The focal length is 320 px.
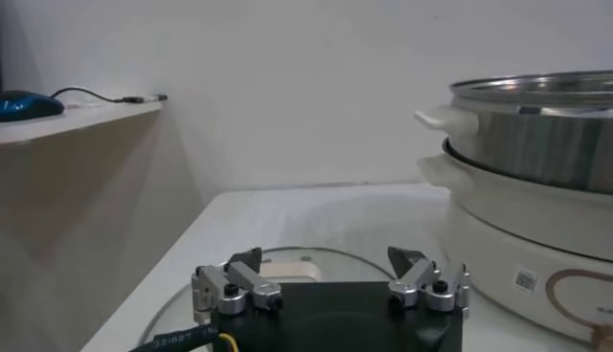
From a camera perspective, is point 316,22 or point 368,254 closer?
point 368,254

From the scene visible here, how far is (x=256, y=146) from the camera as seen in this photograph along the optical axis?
67.2 centimetres

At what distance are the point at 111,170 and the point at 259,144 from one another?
0.35 meters

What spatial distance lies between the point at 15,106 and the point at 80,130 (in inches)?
11.71

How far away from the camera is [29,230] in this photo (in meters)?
0.78

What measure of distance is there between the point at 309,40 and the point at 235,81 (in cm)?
16.8

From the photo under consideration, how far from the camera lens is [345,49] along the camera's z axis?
0.60 meters

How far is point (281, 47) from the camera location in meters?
0.60

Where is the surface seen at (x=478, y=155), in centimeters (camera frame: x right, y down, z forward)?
(16.0, -2.2, 29.7)

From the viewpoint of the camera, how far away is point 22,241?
78.8 cm

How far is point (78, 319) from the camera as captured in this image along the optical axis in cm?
86.5

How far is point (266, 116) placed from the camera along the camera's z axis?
2.130 feet

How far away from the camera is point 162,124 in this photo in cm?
67.0

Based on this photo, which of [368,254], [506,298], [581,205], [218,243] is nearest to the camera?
[581,205]

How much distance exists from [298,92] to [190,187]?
1.062 feet

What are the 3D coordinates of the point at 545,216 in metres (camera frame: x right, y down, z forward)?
(0.194, 0.031, 0.256)

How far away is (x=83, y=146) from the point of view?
69.7cm

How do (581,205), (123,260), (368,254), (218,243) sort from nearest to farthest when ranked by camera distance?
1. (581,205)
2. (368,254)
3. (218,243)
4. (123,260)

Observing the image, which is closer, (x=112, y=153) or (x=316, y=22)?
(x=316, y=22)

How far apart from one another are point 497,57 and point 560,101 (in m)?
0.43

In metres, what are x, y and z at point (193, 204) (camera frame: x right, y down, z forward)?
(-0.266, 0.058, 0.723)

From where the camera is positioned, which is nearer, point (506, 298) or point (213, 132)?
point (506, 298)

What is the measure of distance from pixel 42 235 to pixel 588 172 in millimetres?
1043
